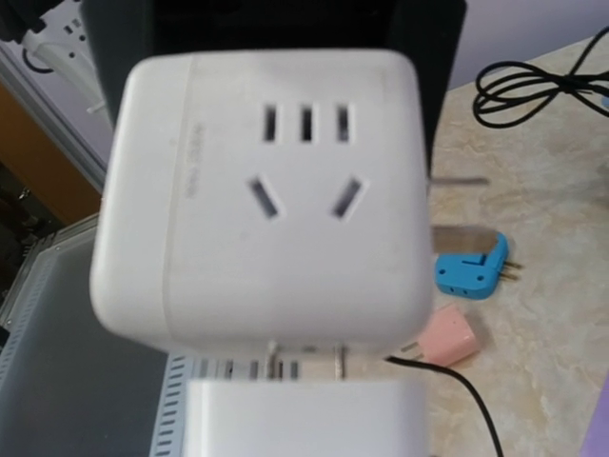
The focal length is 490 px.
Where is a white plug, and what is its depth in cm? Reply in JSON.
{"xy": [265, 218], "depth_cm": 7.7}
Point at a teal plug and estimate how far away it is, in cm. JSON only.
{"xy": [463, 275], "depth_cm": 40.4}
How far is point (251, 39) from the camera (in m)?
0.125
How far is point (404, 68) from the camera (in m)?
0.089
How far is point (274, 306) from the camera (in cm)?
7.3
